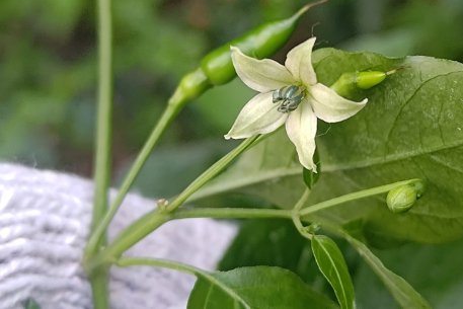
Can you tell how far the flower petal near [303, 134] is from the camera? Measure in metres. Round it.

0.17 metres

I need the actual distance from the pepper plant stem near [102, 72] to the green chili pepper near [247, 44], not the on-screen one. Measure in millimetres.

37 millimetres

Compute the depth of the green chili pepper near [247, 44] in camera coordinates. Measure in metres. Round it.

0.19 metres

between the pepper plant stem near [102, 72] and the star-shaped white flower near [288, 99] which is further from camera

the pepper plant stem

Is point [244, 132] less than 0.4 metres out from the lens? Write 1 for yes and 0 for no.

1

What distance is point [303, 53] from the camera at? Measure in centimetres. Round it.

17 centimetres

